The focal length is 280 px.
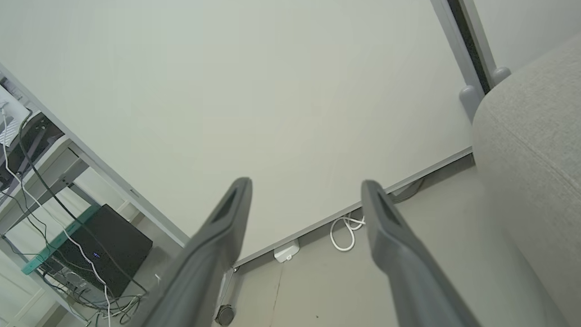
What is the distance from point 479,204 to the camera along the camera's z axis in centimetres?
66.0

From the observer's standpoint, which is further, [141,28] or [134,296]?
[134,296]

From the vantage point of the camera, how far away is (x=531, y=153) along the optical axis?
282 millimetres

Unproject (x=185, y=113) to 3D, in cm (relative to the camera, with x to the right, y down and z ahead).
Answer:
(-28.4, -13.2, 76.3)

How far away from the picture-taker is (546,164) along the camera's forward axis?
0.26m

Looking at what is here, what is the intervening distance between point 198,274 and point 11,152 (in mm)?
1376

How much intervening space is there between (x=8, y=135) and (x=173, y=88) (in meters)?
0.77

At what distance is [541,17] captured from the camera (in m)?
0.56

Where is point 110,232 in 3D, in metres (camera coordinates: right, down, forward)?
(-1.319, 0.504, 2.050)

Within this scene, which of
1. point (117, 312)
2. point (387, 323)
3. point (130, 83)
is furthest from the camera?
point (117, 312)

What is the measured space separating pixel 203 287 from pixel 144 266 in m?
2.36

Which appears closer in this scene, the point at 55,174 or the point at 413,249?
the point at 413,249

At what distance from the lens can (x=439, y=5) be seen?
576 millimetres

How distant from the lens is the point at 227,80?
70.5 centimetres

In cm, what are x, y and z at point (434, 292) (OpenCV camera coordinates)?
(3.4, 3.1, 6.2)

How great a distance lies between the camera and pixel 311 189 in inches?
33.14

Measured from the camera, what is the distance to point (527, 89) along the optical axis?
0.34m

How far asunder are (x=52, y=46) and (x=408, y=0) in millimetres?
865

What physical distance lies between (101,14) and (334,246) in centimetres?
87.8

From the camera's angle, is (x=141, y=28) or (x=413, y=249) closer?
(x=413, y=249)

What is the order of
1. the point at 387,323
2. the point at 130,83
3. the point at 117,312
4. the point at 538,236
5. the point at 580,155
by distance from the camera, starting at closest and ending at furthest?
the point at 580,155 < the point at 538,236 < the point at 387,323 < the point at 130,83 < the point at 117,312

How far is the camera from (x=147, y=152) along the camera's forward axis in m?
0.84

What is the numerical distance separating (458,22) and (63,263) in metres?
2.14
